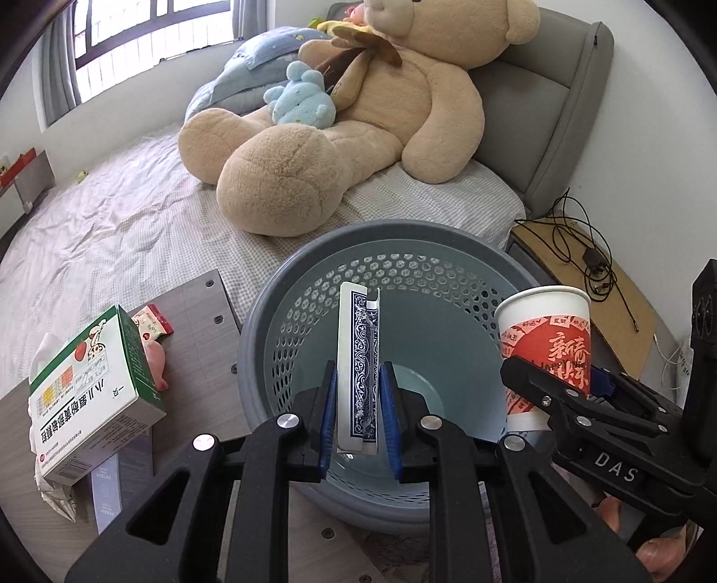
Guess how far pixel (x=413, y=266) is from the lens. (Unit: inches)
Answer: Around 12in.
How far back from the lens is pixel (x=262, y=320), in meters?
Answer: 0.20m or so.
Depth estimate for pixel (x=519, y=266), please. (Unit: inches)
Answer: Around 9in.
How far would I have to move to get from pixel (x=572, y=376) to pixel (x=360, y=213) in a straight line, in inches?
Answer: Looks like 18in.
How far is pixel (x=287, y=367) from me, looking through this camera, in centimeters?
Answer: Depth: 25cm.
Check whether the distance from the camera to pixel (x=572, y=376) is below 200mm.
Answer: yes
